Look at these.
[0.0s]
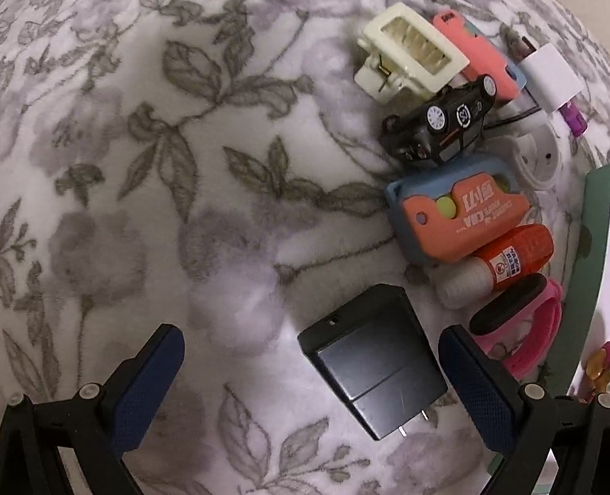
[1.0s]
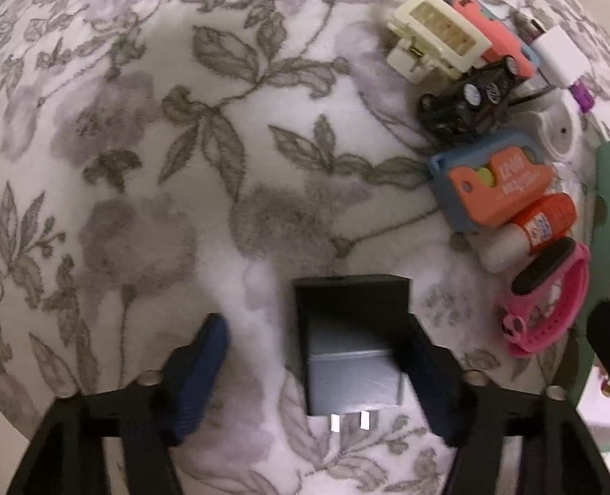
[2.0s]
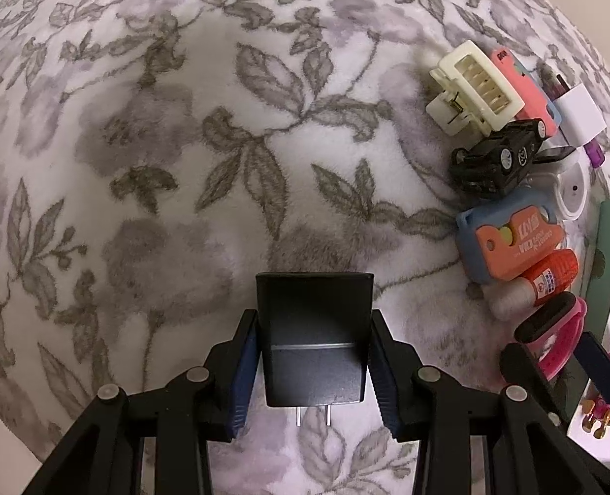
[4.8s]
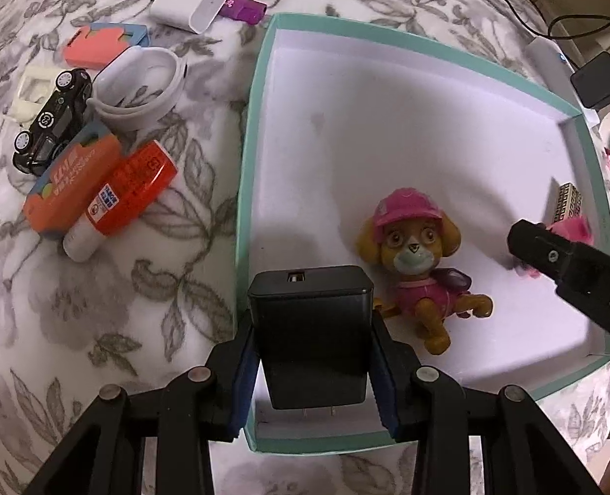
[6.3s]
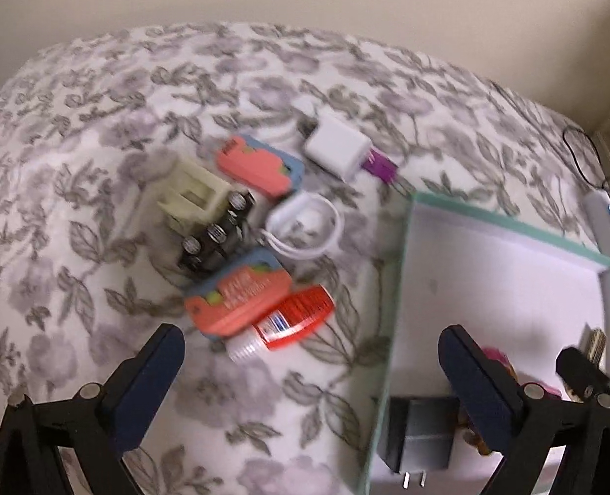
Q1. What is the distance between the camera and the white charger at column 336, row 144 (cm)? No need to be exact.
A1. 24 cm

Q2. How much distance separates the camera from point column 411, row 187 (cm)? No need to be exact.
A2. 26 cm

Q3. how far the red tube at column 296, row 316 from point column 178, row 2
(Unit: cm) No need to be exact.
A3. 55 cm

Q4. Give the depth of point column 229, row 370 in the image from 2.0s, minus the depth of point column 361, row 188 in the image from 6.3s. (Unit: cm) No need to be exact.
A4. -17 cm

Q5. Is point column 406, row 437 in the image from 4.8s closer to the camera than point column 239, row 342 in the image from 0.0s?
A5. yep

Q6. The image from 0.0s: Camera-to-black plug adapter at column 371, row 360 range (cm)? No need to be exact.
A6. 10 cm

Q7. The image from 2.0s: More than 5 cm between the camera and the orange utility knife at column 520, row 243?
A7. yep

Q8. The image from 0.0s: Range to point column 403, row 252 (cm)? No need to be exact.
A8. 13 cm

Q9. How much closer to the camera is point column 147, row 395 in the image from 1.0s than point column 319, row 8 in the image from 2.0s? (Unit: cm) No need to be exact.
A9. 8 cm

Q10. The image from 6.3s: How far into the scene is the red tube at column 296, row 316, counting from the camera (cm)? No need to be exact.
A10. 19 cm

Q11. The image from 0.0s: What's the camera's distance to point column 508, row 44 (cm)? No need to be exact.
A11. 16 cm

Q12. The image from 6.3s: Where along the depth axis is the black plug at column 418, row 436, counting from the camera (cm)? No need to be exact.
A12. 15 cm

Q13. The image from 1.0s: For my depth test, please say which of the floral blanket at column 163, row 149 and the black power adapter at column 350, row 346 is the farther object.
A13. the floral blanket

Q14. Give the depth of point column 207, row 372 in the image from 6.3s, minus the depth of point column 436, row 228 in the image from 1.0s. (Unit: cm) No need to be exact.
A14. 5 cm

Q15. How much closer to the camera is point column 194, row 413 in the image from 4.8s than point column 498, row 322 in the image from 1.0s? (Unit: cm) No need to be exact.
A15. 7 cm

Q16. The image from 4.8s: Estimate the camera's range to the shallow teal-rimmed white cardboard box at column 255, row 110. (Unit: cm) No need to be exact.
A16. 13 cm

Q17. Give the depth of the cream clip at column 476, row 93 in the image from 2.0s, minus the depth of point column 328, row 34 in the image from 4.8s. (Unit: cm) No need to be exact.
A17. -3 cm

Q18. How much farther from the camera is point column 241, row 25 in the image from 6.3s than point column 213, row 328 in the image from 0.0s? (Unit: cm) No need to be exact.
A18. 26 cm

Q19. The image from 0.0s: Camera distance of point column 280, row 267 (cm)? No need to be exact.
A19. 13 cm

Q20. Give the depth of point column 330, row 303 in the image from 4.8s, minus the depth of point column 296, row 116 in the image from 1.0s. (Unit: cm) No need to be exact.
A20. -3 cm

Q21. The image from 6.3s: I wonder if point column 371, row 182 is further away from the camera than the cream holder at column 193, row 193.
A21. yep

